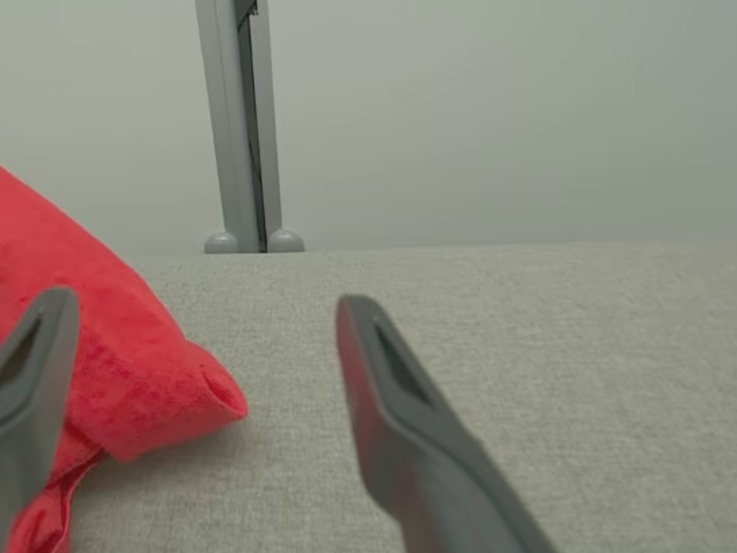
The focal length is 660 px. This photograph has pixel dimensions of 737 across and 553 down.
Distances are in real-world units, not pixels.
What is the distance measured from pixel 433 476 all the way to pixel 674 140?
669 millimetres

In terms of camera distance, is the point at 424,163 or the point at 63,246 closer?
the point at 63,246

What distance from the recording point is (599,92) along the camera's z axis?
648 mm

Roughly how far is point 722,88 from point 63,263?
24.44 inches

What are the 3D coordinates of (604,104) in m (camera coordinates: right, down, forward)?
(0.208, -0.156, 0.653)

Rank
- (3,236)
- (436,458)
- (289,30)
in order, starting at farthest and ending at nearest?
(289,30)
(3,236)
(436,458)

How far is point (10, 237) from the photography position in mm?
202

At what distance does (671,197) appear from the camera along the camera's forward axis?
0.701 metres

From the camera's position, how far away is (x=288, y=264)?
1.334 ft

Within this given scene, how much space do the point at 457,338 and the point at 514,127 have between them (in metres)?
0.389

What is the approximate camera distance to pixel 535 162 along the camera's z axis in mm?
677

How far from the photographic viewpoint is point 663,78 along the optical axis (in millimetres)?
644

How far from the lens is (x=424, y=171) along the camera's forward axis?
67.8 cm

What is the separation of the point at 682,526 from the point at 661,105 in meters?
0.508

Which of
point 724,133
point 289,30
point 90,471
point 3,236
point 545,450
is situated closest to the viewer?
point 3,236

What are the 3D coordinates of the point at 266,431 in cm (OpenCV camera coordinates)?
(-4.0, 6.2, 25.9)

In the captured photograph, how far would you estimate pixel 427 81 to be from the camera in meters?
0.634

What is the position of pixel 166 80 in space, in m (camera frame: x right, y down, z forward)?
(-0.197, -0.195, 0.619)

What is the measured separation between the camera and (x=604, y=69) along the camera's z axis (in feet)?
2.091

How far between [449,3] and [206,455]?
489 millimetres

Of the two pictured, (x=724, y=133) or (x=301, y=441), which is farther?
(x=724, y=133)

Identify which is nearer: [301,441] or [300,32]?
[301,441]

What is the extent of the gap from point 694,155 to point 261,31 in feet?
1.365
